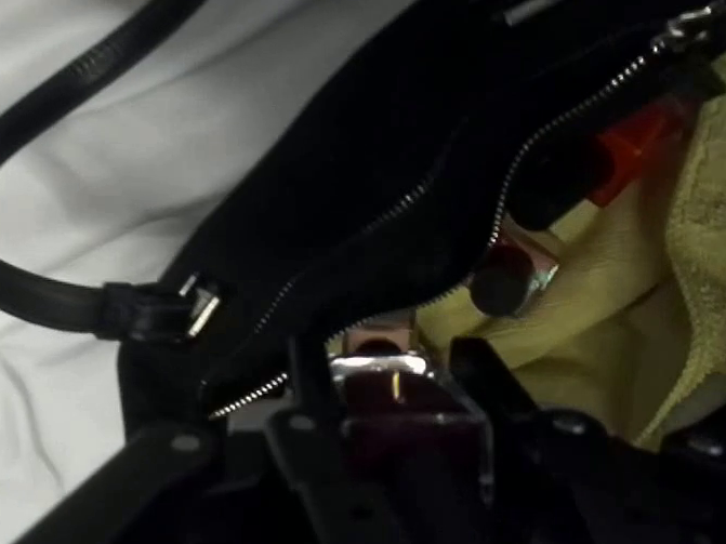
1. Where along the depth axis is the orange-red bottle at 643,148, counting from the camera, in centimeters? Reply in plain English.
The orange-red bottle at 643,148 appears at a camera distance of 26.9 centimeters.
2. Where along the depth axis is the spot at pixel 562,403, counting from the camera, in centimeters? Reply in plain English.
The spot at pixel 562,403 appears at a camera distance of 31.8 centimeters.
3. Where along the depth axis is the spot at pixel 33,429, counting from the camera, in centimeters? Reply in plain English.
The spot at pixel 33,429 appears at a camera distance of 36.7 centimeters.
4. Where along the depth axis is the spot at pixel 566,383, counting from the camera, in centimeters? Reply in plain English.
The spot at pixel 566,383 appears at a camera distance of 31.9 centimeters.
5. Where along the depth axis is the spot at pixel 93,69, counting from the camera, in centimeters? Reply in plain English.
The spot at pixel 93,69 appears at a camera distance of 29.0 centimeters.
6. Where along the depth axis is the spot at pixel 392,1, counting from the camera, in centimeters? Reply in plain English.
The spot at pixel 392,1 appears at a camera distance of 29.4 centimeters.
